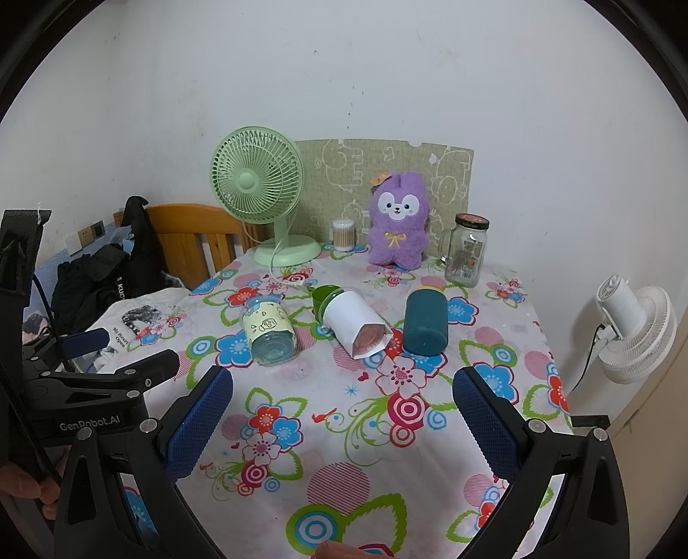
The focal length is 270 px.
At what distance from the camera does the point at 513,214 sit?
53.3 cm

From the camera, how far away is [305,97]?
540 mm

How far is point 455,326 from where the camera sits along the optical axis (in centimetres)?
41.0

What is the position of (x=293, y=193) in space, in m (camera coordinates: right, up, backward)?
(-0.099, 0.204, -0.507)

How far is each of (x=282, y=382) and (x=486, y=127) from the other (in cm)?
65.8

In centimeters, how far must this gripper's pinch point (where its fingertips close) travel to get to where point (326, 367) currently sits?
22.6

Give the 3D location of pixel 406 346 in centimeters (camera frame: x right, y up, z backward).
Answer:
(9.0, -7.4, -35.6)

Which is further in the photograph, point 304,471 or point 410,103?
point 410,103

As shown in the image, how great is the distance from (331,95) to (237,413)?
68.9cm

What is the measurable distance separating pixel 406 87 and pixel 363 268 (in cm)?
45.4

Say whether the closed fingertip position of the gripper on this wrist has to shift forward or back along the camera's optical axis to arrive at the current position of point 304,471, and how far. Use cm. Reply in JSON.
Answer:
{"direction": "forward", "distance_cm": 8.9}

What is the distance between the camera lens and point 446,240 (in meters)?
0.625

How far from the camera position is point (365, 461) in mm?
229

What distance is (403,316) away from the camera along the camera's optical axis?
44.1 cm

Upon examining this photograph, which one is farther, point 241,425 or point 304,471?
point 241,425

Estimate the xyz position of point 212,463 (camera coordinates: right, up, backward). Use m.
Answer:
(-0.139, -0.182, -0.215)

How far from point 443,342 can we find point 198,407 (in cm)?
31.8

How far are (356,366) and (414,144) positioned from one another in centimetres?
50.9

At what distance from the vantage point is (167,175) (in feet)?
2.562

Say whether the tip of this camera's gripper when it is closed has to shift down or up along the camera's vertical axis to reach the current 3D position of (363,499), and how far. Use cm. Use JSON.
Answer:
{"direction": "down", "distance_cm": 15.6}

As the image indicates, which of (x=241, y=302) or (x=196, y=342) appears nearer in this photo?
(x=196, y=342)

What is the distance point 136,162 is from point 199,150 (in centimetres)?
44.8

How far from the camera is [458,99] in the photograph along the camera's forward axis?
442 millimetres

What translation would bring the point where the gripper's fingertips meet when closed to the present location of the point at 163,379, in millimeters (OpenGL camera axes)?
(-113, -17, -2)

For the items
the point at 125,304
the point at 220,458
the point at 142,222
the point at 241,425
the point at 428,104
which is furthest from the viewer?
the point at 142,222

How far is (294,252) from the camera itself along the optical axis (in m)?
0.629

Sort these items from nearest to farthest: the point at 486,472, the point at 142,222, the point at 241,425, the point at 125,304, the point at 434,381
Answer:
the point at 486,472 → the point at 241,425 → the point at 434,381 → the point at 125,304 → the point at 142,222
